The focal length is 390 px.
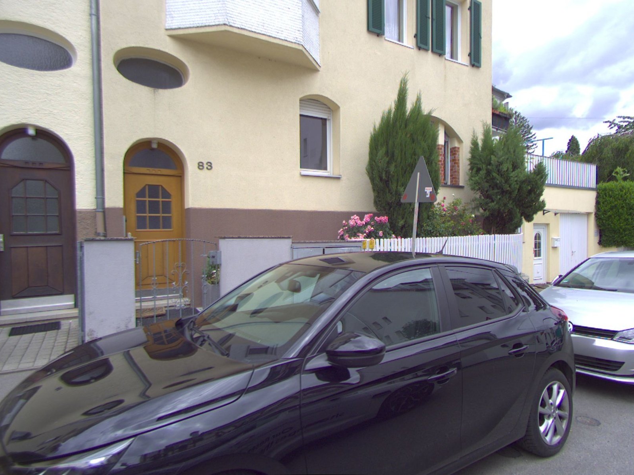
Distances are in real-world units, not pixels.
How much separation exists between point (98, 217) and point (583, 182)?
633 inches

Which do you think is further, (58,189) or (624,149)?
(624,149)

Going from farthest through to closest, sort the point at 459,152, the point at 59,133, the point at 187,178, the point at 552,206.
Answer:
the point at 552,206
the point at 459,152
the point at 187,178
the point at 59,133

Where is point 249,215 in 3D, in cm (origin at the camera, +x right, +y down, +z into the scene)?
(-127, -40, 736)

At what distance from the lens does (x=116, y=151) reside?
247 inches

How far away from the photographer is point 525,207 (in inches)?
372

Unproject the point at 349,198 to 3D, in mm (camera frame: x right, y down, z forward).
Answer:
(716, -831, 8590)

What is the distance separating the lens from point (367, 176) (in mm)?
8163

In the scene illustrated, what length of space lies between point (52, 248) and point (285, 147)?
169 inches

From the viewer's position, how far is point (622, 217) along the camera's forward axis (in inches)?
560

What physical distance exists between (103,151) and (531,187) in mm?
9013

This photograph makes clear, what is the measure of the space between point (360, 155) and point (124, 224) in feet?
16.3

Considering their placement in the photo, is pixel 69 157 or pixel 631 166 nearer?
pixel 69 157

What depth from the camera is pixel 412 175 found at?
6.46m

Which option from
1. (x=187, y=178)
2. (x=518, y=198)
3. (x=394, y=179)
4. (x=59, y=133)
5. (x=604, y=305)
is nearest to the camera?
(x=604, y=305)

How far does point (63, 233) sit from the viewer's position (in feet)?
20.5

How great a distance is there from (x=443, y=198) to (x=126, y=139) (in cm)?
748

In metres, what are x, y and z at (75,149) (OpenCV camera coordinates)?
(-3.69, -1.30, 6.06)

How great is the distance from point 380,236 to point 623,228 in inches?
489

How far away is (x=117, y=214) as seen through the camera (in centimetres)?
624

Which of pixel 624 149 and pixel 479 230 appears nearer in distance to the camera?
pixel 479 230

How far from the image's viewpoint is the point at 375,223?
25.9 feet

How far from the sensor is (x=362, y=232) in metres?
7.59
